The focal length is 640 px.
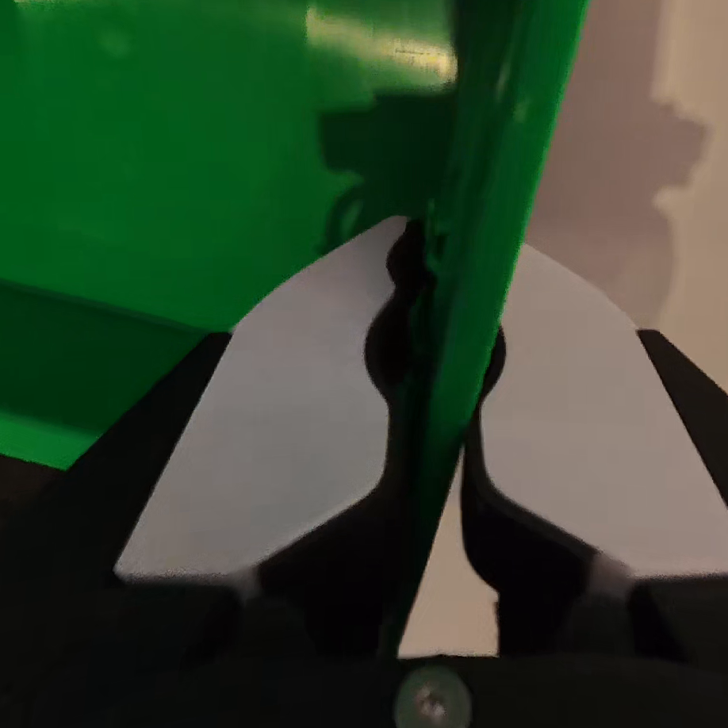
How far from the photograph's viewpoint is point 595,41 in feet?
0.45

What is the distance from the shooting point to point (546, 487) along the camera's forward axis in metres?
0.07

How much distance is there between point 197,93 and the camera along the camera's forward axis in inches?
6.55

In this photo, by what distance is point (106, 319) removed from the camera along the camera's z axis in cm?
21.0

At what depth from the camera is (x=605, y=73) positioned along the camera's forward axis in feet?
0.46

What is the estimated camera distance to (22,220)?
7.97 inches

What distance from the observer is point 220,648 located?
68 mm

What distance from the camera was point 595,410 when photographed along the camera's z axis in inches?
3.22

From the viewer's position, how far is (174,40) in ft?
0.52
